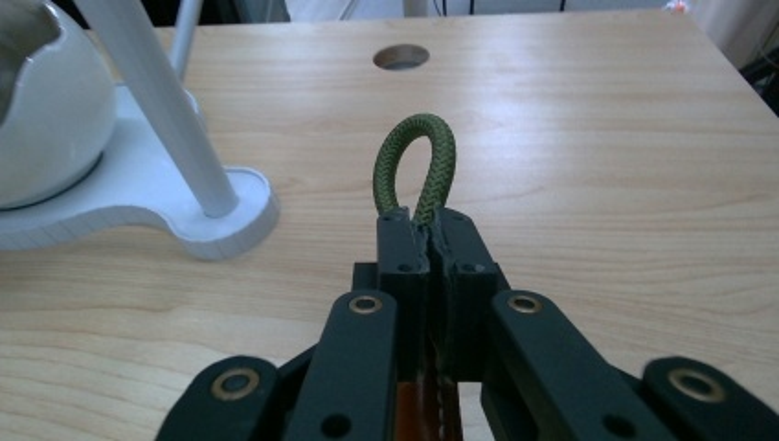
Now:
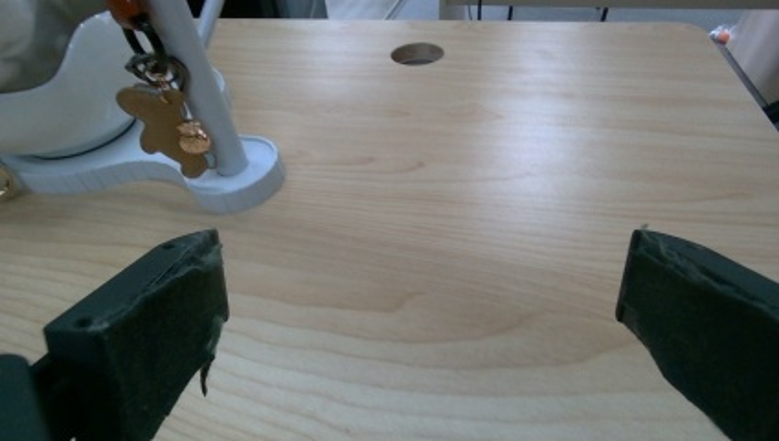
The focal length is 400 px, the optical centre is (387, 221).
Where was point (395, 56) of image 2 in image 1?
[378, 60]
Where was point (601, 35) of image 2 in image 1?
[588, 27]
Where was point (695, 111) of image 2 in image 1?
[696, 105]
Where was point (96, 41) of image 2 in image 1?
[47, 74]
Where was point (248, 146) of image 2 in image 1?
[236, 179]
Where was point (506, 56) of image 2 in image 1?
[494, 54]
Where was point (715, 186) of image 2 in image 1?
[732, 188]
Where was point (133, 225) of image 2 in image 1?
[115, 281]
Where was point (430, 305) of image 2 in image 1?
hidden
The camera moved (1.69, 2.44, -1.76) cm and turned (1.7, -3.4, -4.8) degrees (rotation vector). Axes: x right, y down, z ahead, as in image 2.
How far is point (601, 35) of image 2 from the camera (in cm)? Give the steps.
Same point in image 1: (588, 27)
Lens distortion: small
With the camera's turn undone = (588, 27) rotated by (-1.7, 3.4, 4.8) degrees = (631, 54)
Shift in x = 631 − 601 = 30 px
Pixels from centre = 631 − 387 = 244 px
Depth = (focal length × move right − pixels from centre × move ahead) ÷ shift = (400 × 1.69 − 244 × (-1.76)) ÷ 30 = (676 − (-429.44)) ÷ 30 = 1105.44 ÷ 30 = 36.8 cm
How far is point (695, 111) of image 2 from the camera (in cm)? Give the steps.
Same point in image 1: (696, 105)
Lens distortion: small
With the camera's turn undone = (696, 105) rotated by (-1.7, 3.4, 4.8) degrees = (742, 141)
Shift in x = 742 − 695 = 47 px
Pixels from centre = 742 − 387 = 355 px
Depth = (focal length × move right − pixels from centre × move ahead) ÷ shift = (400 × 1.69 − 355 × (-1.76)) ÷ 47 = (676 − (-624.8)) ÷ 47 = 1300.8 ÷ 47 = 27.7 cm
